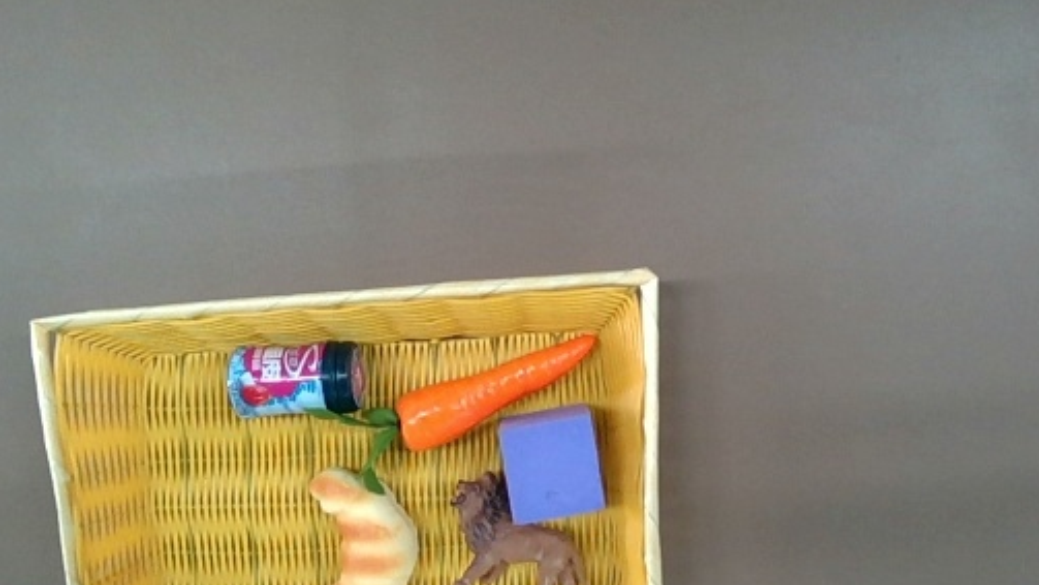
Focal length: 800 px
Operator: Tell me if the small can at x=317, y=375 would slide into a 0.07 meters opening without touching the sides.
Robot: yes
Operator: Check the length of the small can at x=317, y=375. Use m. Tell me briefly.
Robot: around 0.085 meters
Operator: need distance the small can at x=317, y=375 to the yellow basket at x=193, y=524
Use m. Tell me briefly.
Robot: roughly 0.163 meters
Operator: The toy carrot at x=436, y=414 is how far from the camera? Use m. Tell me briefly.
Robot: 0.526 meters from the camera.
